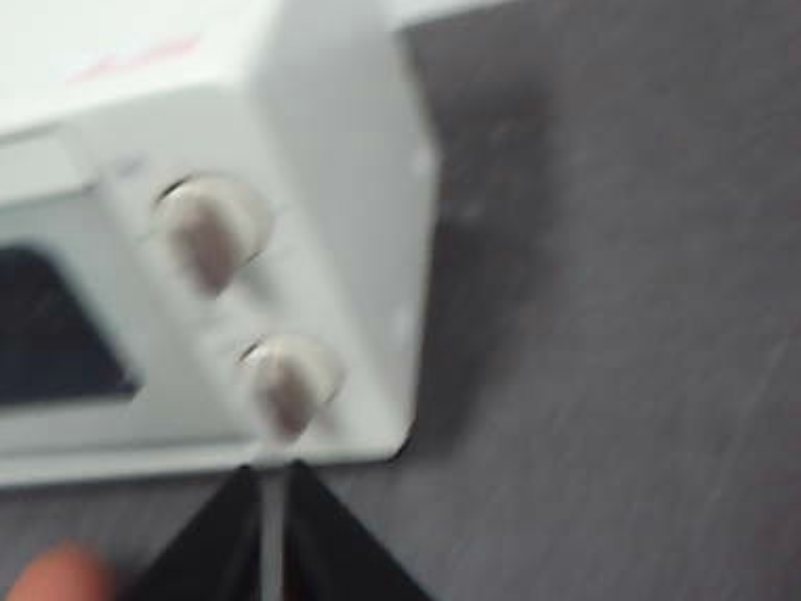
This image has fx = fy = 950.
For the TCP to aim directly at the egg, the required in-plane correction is 8 cm to the left and 18 cm down.
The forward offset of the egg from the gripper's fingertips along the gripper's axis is 19 cm.
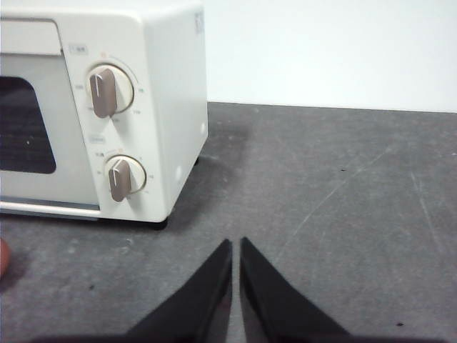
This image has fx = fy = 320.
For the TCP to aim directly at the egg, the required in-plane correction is 19 cm to the left and 9 cm down.
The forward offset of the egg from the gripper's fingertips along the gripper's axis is 12 cm.
